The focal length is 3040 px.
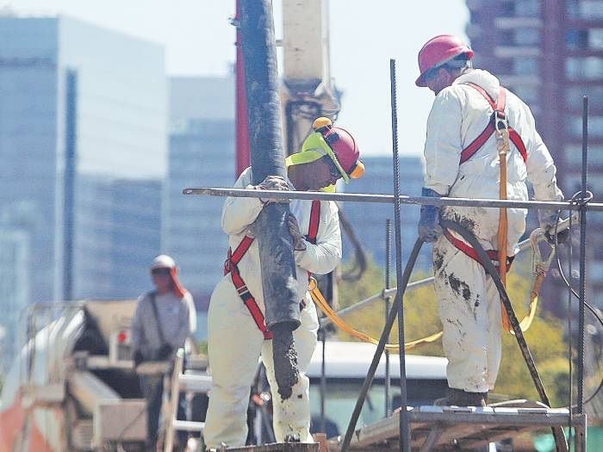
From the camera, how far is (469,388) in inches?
582

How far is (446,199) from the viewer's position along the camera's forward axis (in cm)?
1351

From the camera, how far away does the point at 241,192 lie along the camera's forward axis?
509 inches

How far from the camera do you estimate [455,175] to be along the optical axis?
48.5ft

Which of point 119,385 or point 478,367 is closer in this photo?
point 478,367

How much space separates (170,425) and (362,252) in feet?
13.5

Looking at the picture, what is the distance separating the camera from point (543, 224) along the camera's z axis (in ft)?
52.4

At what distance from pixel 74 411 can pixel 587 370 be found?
21.8ft

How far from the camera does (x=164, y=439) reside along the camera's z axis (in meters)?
26.1

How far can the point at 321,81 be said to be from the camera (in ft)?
71.2

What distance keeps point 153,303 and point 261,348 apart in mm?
12039

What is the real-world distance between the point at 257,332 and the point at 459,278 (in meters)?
1.03

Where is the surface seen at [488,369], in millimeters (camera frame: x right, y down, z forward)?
(923, 708, 14977)

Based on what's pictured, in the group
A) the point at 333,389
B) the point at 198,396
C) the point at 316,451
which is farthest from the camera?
the point at 198,396

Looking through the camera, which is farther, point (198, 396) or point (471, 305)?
point (198, 396)

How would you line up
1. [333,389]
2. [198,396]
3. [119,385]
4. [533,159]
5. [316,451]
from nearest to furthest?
1. [316,451]
2. [533,159]
3. [333,389]
4. [198,396]
5. [119,385]

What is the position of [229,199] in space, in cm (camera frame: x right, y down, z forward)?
(-35, -13, 1487)

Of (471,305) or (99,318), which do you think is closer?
(471,305)

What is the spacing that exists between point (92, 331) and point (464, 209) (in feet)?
63.0

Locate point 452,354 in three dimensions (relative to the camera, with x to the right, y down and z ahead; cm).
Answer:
(74, 63, 1493)

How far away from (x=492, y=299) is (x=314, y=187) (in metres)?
1.13

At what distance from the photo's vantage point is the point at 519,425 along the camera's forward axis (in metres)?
14.8

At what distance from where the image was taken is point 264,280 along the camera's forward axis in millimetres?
14179
